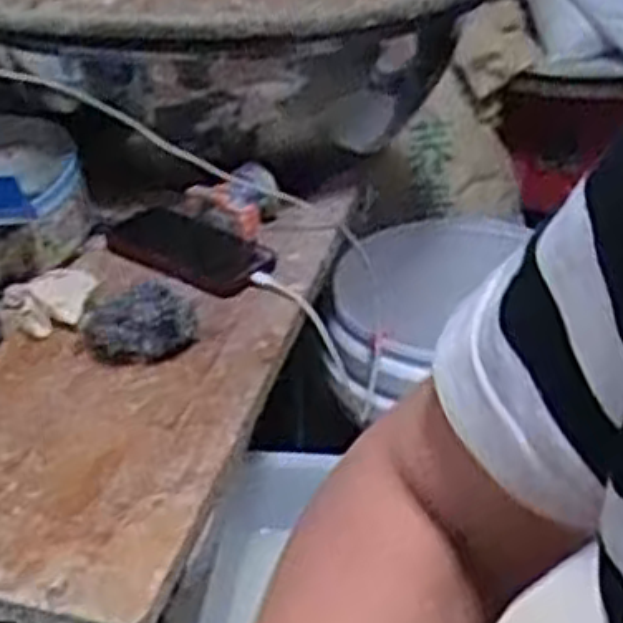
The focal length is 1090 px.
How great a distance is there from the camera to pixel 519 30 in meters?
1.794

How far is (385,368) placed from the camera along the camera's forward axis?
1136 millimetres

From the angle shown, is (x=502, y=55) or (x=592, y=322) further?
(x=502, y=55)

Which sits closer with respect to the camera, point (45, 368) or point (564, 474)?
point (564, 474)

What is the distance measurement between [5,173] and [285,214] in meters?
0.267

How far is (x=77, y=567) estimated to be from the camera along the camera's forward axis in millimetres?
676

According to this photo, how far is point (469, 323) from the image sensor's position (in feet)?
1.199

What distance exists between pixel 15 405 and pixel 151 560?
205mm

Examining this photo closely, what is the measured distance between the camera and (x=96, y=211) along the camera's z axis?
3.384 feet

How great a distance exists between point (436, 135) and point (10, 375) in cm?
100.4

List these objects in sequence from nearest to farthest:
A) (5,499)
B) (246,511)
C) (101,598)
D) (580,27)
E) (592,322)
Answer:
(592,322) → (101,598) → (5,499) → (246,511) → (580,27)

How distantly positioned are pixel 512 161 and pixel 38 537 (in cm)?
127.1

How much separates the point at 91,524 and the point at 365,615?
1.207 ft

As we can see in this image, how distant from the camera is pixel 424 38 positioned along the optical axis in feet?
3.609

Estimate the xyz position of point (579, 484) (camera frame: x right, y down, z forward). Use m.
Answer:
(0.083, 0.054, 0.344)

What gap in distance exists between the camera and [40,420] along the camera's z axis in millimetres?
805

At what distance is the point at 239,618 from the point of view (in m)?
0.966

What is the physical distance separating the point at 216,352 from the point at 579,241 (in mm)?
574

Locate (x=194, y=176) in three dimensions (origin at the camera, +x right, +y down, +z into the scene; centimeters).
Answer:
(-11.3, -13.0, 105.4)

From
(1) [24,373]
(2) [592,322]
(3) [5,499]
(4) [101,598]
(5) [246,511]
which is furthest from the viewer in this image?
(5) [246,511]

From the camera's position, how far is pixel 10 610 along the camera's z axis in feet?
2.159

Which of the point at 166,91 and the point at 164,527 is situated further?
the point at 166,91

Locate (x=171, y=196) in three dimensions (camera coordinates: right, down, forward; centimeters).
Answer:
(-13.5, -11.0, 104.9)
